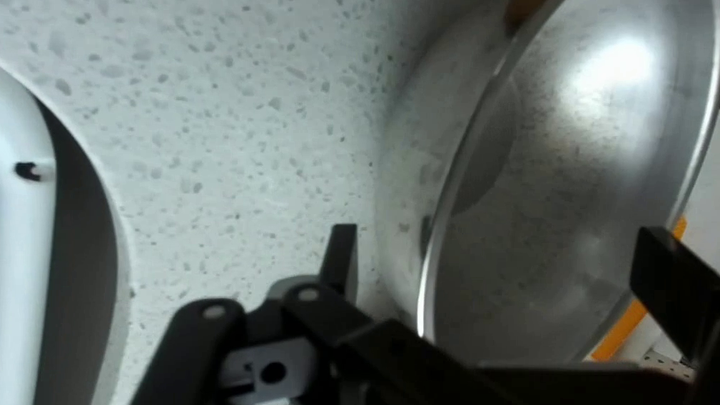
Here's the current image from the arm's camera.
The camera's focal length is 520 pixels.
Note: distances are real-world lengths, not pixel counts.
the spot at 495,77 / the spot at 330,117 distance ... 0.072 m
farther target (the spot at 252,65, the spot at 330,117) ... The spot at 330,117
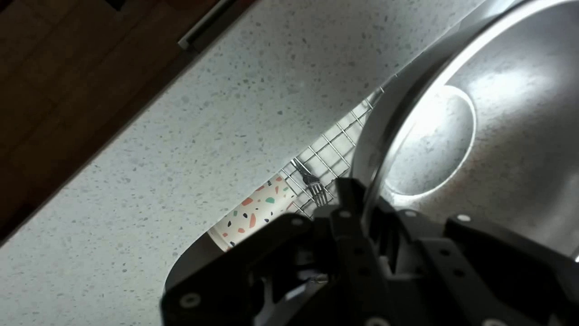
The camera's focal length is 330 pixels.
the spot at 281,87 / the spot at 538,103 distance ... 0.159 m
farther target (the spot at 332,17, the spot at 100,276) ... The spot at 100,276
